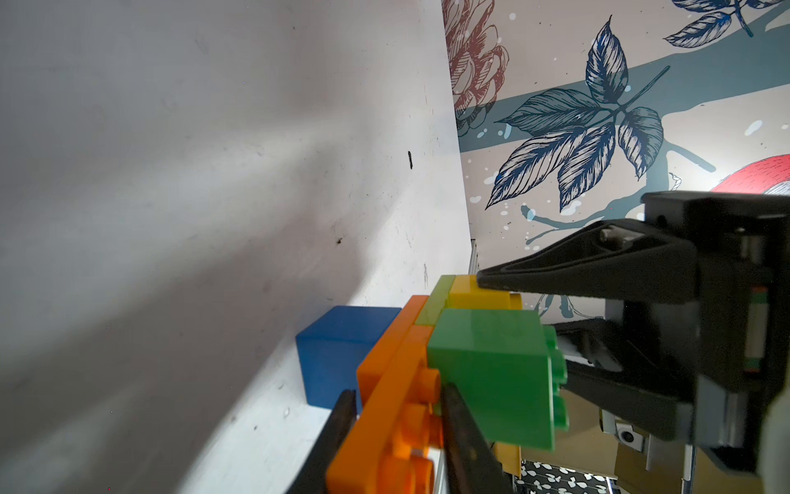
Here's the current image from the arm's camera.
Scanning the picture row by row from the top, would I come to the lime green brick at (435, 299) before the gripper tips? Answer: yes
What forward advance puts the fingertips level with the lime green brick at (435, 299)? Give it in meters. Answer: about 0.041 meters
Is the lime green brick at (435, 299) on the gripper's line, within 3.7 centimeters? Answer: yes
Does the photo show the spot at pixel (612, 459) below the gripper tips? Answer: yes
